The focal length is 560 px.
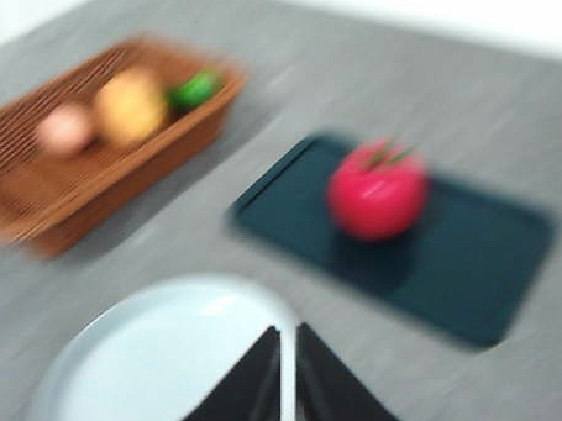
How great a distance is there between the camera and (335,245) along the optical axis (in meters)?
0.492

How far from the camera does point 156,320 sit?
44.6 centimetres

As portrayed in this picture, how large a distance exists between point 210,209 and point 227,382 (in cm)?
45.5

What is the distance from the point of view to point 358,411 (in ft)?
0.275

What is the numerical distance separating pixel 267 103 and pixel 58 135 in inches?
9.44

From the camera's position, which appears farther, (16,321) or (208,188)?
(208,188)

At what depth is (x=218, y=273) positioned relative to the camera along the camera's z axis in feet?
1.588

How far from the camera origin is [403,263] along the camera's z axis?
47.0 cm

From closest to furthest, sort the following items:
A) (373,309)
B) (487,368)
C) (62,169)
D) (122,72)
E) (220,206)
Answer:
(487,368)
(373,309)
(220,206)
(62,169)
(122,72)

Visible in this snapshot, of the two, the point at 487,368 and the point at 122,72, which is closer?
the point at 487,368

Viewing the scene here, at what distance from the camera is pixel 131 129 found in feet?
1.875

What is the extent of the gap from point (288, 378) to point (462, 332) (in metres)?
0.134

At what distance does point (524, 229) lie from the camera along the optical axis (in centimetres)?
48.7

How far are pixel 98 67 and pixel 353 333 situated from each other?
1.405 ft

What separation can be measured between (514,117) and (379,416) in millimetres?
597

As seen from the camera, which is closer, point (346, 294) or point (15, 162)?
point (346, 294)

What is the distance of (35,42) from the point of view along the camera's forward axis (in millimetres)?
847

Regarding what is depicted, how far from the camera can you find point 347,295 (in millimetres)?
455

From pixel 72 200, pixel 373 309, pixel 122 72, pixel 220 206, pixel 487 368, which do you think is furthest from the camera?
pixel 122 72

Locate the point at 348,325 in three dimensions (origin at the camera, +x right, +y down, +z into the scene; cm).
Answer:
(5.3, 9.0, 43.5)

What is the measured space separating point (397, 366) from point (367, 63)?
43.9cm

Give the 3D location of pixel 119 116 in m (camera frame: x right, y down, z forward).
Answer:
(-0.165, -0.096, 0.571)

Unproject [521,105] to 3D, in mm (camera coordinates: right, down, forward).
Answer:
(271, -118, 627)
